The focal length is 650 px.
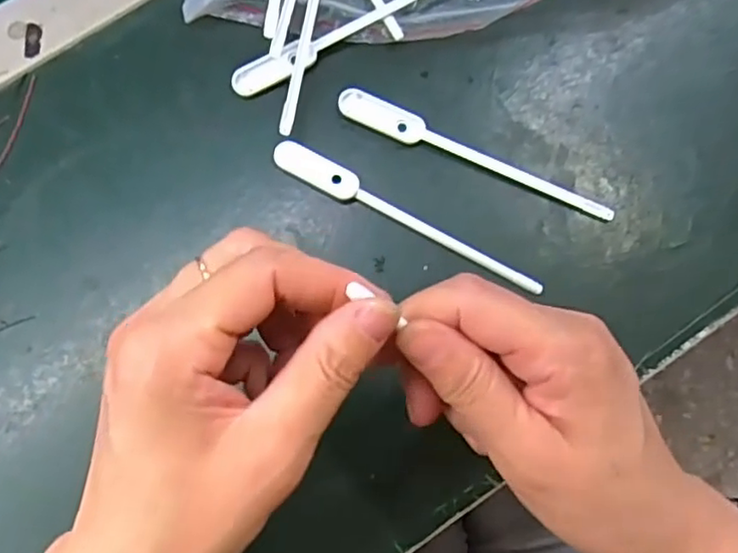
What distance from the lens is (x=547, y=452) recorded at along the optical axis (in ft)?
0.688

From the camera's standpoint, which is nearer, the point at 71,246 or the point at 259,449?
the point at 259,449

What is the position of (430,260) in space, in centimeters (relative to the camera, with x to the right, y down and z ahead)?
(3.0, -0.8, 31.5)

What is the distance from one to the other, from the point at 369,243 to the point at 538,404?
0.129 m

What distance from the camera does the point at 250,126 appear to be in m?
0.326

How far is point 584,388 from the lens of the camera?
20.8 cm

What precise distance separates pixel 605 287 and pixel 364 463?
0.143 metres

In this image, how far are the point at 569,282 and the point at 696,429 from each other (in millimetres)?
847

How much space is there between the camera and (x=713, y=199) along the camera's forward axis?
0.324 m

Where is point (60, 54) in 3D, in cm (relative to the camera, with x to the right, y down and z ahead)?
(-15.8, -11.4, 33.0)

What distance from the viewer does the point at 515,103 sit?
1.075 ft

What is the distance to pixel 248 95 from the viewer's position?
1.071ft

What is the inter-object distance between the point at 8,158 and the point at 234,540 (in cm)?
23.3

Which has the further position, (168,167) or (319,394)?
(168,167)

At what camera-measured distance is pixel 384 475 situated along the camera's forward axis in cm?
29.7

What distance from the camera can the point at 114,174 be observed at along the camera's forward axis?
32.0 centimetres

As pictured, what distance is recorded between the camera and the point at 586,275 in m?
0.314

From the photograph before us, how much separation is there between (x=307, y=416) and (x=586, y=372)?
0.091m

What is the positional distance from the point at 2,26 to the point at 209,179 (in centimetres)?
13.5

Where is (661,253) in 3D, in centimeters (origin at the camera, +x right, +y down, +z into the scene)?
(14.4, -1.2, 31.8)

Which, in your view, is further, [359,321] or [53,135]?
[53,135]
